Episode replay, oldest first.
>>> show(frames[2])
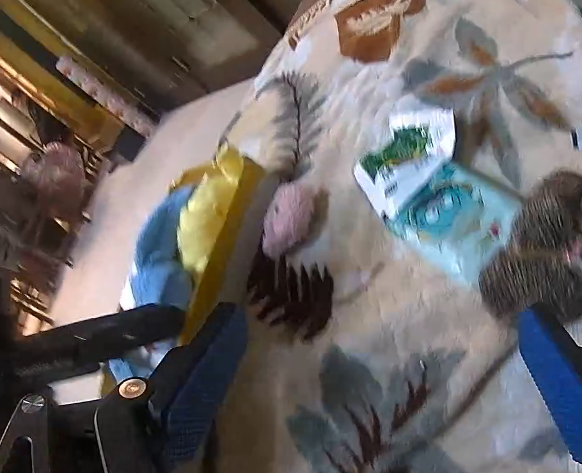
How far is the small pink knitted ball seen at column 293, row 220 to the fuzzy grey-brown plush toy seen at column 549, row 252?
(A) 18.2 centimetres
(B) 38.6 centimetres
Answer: (A) 18.2 centimetres
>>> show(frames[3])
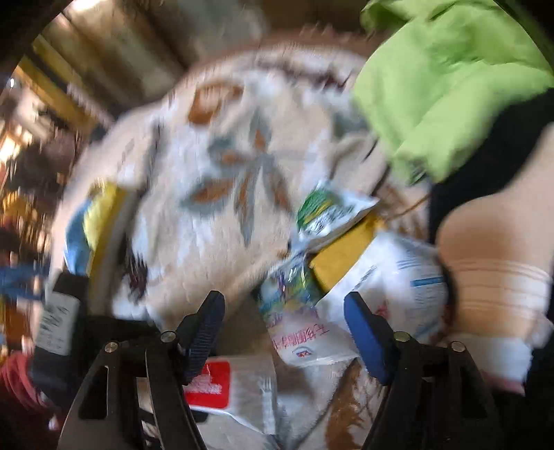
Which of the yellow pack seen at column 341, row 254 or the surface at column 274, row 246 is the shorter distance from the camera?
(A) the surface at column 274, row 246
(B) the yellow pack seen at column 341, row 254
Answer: (B) the yellow pack seen at column 341, row 254
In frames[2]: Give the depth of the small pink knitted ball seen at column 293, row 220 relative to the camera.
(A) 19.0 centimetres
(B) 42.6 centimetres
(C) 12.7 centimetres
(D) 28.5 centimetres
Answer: (D) 28.5 centimetres
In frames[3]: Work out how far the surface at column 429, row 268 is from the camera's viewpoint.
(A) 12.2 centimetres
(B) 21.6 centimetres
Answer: (A) 12.2 centimetres
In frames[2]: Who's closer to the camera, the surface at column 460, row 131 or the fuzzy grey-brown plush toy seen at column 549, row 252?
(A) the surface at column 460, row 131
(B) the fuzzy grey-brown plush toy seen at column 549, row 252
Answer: (B) the fuzzy grey-brown plush toy seen at column 549, row 252
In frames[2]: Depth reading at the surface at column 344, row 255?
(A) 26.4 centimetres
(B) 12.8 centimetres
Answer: (A) 26.4 centimetres
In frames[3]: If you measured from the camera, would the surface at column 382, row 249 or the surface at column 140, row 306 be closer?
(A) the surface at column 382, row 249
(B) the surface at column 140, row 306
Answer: (A) the surface at column 382, row 249
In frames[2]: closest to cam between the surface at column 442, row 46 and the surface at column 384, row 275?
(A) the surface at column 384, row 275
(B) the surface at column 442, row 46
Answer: (A) the surface at column 384, row 275
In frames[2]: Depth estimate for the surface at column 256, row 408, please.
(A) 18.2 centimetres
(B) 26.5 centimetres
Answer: (B) 26.5 centimetres
